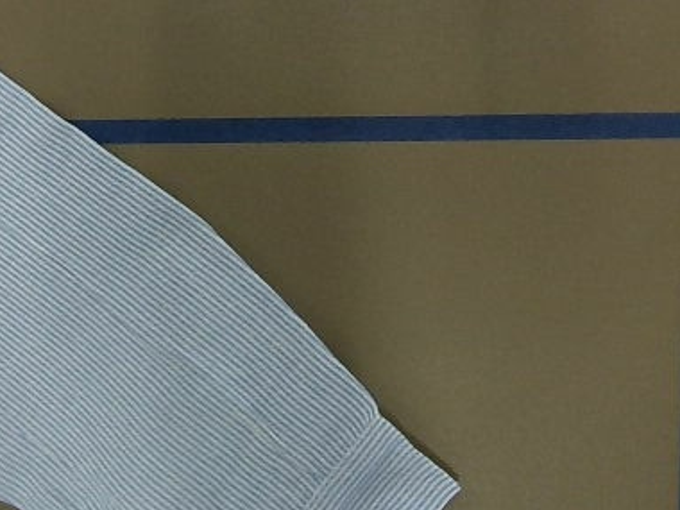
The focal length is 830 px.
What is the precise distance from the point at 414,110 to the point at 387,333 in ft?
0.295

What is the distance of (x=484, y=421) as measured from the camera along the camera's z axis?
335mm

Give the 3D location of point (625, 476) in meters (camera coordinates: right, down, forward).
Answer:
(0.112, 0.087, 0.332)

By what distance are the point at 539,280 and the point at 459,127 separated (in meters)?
0.067

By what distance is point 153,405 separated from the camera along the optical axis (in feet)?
1.099

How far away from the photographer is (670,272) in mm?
324

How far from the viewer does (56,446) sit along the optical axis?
13.57 inches

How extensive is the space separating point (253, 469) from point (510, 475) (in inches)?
4.05

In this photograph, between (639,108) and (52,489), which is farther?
(52,489)

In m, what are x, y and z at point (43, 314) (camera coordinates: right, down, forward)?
(-0.123, 0.024, 0.341)

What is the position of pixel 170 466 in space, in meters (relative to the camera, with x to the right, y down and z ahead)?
(-0.068, 0.085, 0.335)

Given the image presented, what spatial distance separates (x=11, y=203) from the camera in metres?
0.339

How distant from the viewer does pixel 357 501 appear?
33.3 cm

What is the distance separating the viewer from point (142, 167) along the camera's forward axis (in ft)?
1.102

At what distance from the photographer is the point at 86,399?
1.120 ft

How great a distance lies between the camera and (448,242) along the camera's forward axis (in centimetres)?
32.9

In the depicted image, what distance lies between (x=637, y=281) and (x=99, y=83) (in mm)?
229

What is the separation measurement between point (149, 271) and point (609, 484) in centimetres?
20.1

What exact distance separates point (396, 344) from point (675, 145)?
0.433 ft
